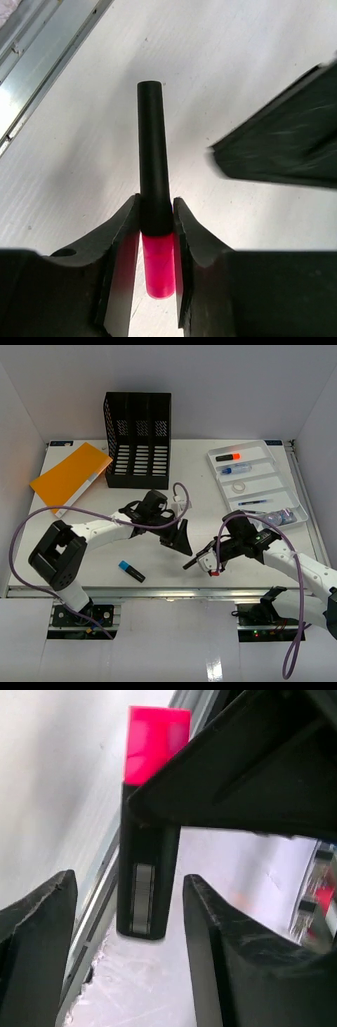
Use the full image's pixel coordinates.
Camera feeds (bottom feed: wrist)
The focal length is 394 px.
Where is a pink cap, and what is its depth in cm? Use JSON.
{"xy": [156, 742], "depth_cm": 15.4}
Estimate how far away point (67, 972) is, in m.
0.28
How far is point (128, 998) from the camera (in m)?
0.34
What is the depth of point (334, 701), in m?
0.12
